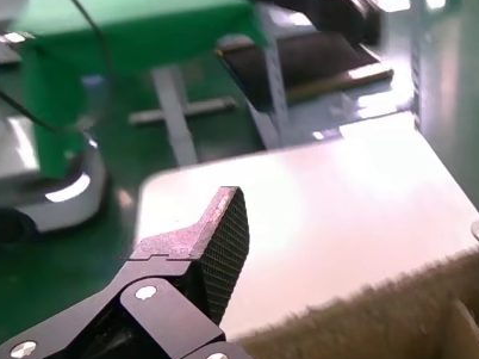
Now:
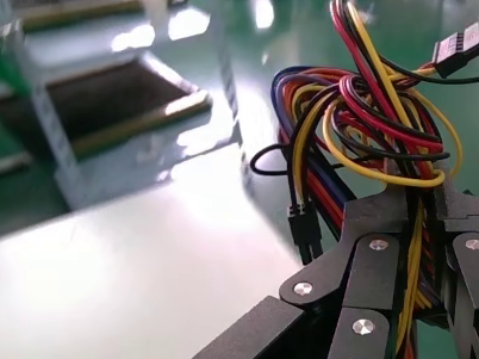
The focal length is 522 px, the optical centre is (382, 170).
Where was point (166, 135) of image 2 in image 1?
[353, 95]
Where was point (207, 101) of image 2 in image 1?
[392, 71]
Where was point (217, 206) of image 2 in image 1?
[411, 157]
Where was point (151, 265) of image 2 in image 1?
[361, 193]
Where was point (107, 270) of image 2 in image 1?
[328, 191]
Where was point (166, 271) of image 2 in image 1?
[372, 199]
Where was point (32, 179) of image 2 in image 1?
[236, 119]
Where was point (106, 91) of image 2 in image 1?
[308, 52]
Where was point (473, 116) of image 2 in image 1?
out of view
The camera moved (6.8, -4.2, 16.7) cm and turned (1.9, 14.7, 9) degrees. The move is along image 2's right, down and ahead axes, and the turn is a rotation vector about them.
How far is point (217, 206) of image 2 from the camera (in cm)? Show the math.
Match in image 1: (411, 157)
Lens distortion: small
Without the rotation = (411, 157) rotated by (-1.9, -14.7, -9) degrees = (275, 180)
Disparity in x = 275 - 217 = 58 px
Pixels from centre = 275 - 382 = -107 px
Depth = (focal length * move right - pixels from centre * move ahead) / disparity = (522 * 6.8 - (-107) * 16.7) / 58 = (3549.6 - (-1786.9)) / 58 = 5336.5 / 58 = 92.0 cm
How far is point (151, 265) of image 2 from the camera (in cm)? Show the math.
Match in image 1: (361, 193)
Lens distortion: small
Without the rotation = (361, 193) rotated by (-1.9, -14.7, -9) degrees = (228, 226)
Disparity in x = 228 - 151 = 77 px
Pixels from centre = 228 - 382 = -154 px
Depth = (focal length * move right - pixels from centre * move ahead) / disparity = (522 * 6.8 - (-154) * 16.7) / 77 = (3549.6 - (-2571.8)) / 77 = 6121.4 / 77 = 79.5 cm
